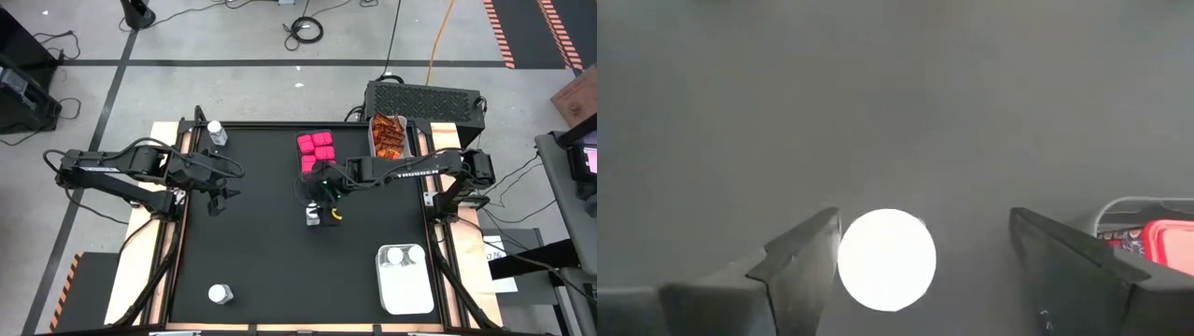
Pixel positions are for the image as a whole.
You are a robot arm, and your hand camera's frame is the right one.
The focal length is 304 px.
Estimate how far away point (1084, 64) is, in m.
0.288
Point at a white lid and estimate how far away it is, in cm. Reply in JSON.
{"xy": [887, 259], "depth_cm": 13.4}
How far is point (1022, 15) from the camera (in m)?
0.303
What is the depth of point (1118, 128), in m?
0.271
